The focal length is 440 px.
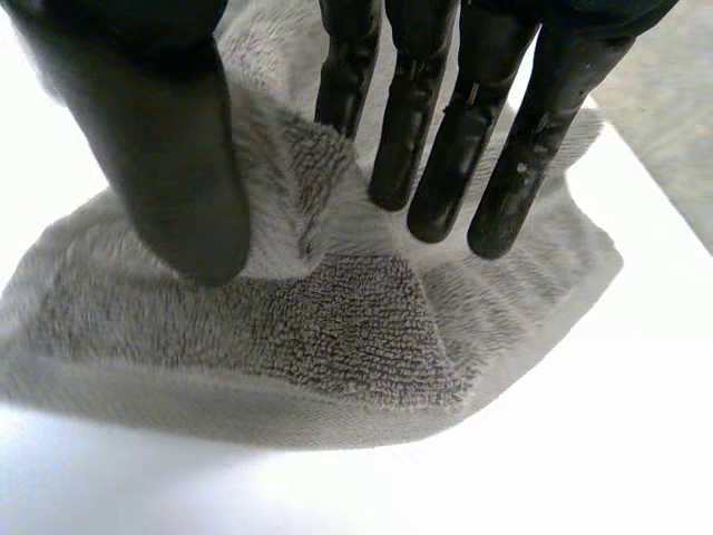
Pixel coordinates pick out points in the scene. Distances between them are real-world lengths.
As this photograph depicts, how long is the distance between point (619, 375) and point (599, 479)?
88 millimetres

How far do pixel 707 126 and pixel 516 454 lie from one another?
0.49 m

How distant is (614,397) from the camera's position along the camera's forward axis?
308 millimetres

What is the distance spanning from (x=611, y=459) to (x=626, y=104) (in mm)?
497

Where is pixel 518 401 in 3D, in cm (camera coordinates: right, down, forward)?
(10.4, 8.7, 27.5)

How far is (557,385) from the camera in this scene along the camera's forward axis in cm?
29.3

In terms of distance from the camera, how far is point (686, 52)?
528mm

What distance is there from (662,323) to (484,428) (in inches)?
9.11

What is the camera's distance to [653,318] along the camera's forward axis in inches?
14.79

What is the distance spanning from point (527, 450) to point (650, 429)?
11.6 centimetres

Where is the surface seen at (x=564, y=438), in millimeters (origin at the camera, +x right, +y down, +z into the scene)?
(133, 110, 273)

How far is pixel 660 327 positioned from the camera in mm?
374

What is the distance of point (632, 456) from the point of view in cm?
28.7

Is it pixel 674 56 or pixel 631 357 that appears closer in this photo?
pixel 631 357

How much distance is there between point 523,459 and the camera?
0.830ft

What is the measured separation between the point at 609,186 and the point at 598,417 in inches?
11.33

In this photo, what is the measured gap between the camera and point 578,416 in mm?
286

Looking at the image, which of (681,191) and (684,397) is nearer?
(684,397)

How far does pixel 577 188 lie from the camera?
1.448 ft

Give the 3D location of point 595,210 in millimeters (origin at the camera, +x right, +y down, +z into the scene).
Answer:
(242, -54, 435)
